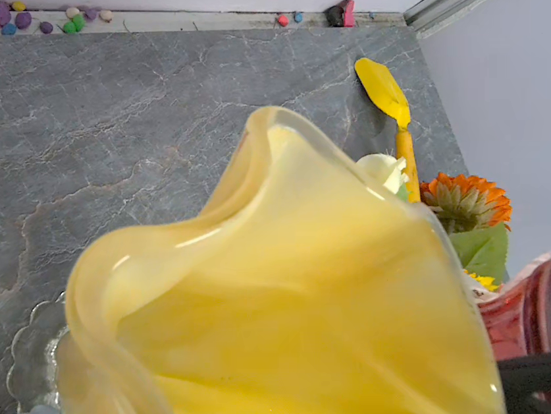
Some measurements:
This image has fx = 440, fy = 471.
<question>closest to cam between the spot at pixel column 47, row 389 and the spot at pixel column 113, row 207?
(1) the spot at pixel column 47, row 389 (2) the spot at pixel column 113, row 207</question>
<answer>1</answer>
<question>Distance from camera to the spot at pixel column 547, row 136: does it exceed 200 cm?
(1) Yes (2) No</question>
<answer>2</answer>
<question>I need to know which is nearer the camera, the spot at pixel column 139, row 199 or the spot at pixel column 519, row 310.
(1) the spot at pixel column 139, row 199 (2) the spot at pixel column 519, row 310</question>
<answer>2</answer>
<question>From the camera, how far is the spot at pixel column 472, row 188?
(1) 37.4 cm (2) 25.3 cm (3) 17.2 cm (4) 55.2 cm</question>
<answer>4</answer>
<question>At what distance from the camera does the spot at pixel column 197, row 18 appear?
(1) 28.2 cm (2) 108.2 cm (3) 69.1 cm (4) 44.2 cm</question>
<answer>4</answer>
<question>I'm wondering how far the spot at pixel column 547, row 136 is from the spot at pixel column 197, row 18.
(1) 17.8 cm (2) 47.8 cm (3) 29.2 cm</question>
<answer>2</answer>
